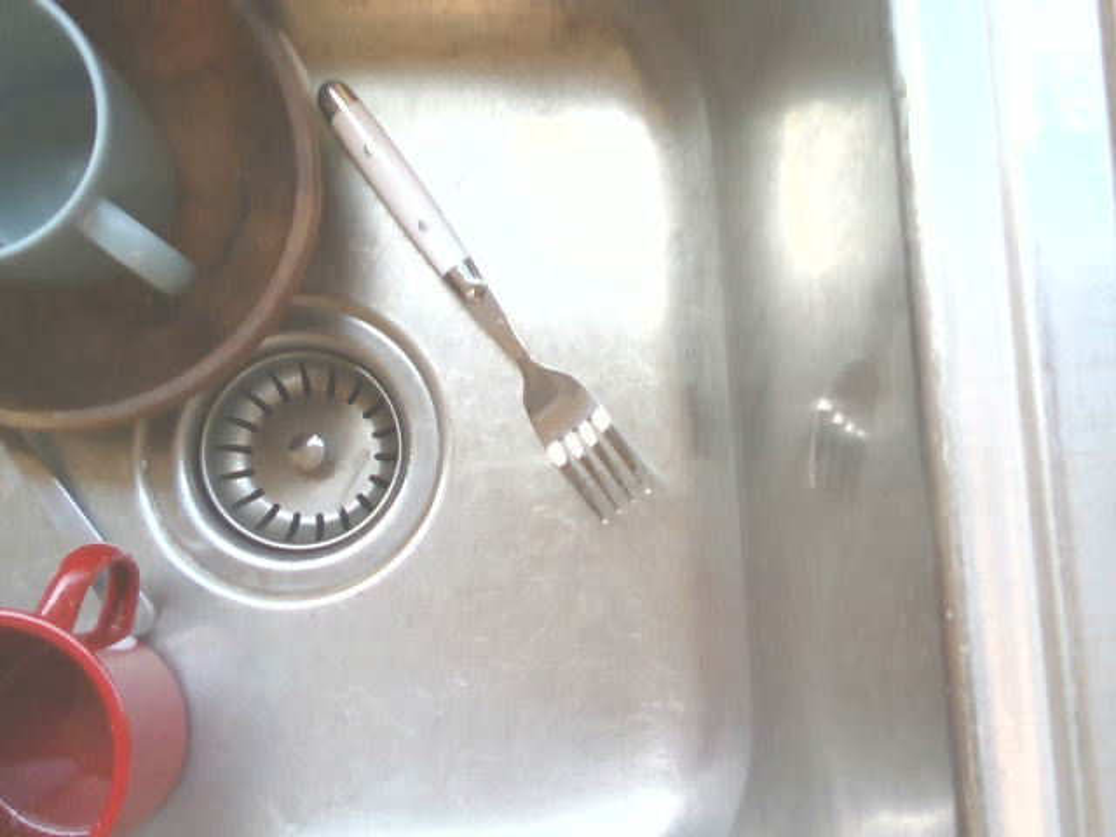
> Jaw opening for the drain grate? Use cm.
Around 7.8 cm.
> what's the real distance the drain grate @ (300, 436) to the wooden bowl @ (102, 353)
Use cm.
Around 7.8 cm.
